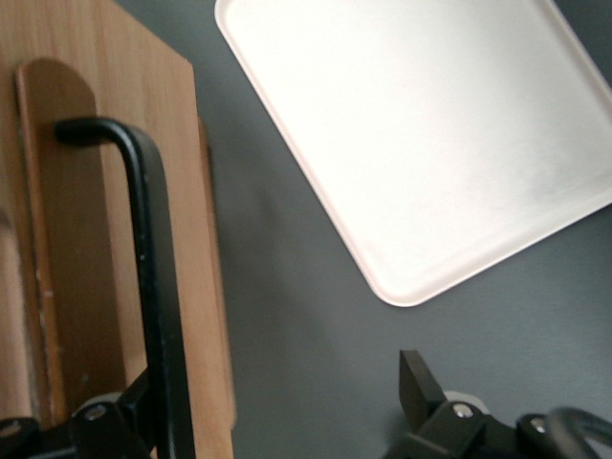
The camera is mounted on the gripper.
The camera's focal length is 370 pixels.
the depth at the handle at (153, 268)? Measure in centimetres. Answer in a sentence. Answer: The handle at (153, 268) has a depth from the camera of 12 cm.
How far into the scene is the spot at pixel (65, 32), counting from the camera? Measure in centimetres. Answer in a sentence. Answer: The image puts the spot at pixel (65, 32) at a depth of 14 cm.
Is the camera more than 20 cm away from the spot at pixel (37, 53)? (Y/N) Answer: N
